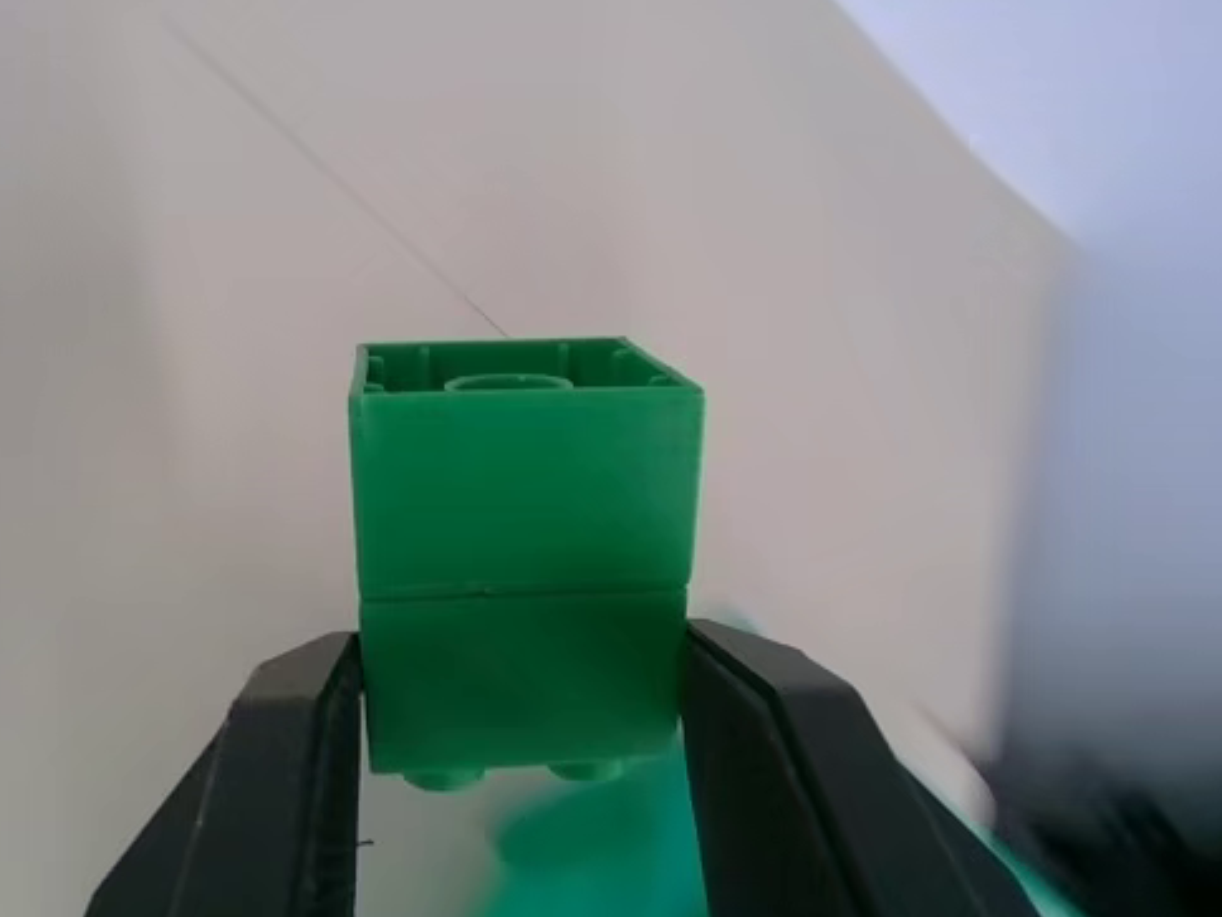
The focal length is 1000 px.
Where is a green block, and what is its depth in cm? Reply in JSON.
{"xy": [526, 471], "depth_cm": 9.1}
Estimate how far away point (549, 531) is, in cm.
9.3
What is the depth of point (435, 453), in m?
0.090
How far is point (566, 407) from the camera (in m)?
0.089
